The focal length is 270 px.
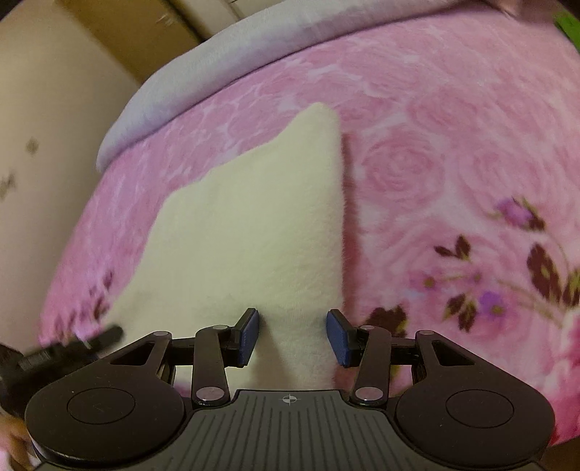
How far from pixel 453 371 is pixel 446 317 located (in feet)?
0.414

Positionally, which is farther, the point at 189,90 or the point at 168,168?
the point at 189,90

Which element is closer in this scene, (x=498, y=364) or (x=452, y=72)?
(x=498, y=364)

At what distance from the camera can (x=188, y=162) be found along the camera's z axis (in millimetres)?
528

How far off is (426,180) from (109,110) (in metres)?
2.405

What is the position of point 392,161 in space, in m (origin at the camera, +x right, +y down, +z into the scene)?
(0.105, -0.093, 0.252)

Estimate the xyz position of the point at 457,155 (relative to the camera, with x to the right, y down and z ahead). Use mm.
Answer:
(168, -96, 221)

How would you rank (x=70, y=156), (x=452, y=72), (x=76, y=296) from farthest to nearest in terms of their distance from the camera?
(x=70, y=156)
(x=76, y=296)
(x=452, y=72)

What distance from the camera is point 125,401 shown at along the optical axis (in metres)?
0.047

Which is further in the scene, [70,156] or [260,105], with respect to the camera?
[70,156]

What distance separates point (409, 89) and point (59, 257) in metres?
1.899

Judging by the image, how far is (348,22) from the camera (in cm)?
49.8

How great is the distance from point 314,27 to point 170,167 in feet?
1.706

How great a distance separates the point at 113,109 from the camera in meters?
1.676

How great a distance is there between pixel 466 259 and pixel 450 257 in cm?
1.4

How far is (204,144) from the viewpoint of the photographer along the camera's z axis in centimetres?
53.7

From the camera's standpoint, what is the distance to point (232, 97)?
1.999ft

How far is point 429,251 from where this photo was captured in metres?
0.194

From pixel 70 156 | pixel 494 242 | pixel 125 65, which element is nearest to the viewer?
pixel 494 242

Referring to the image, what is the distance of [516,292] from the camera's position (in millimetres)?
145

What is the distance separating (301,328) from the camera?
0.148m

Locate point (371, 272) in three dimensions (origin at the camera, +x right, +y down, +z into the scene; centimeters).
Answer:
(6.3, 1.6, 20.5)

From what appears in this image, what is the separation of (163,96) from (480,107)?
91.2 centimetres
